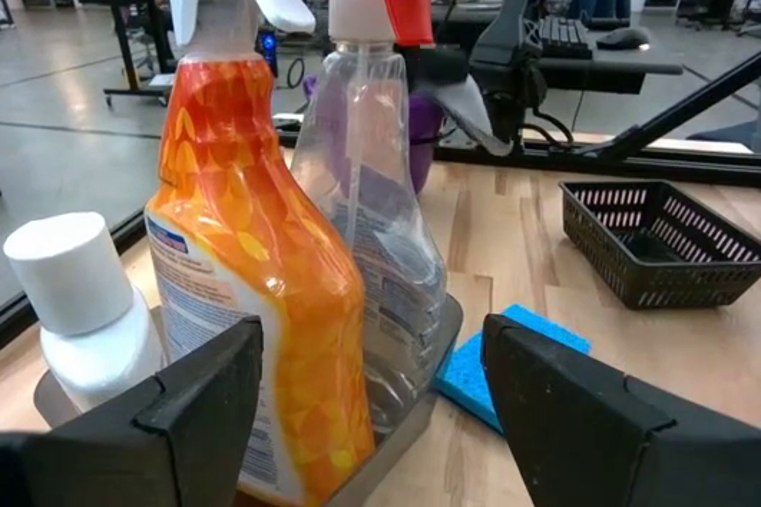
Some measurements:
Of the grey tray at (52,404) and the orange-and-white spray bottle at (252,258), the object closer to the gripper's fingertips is the orange-and-white spray bottle.
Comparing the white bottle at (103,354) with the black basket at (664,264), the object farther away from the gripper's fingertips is the black basket.
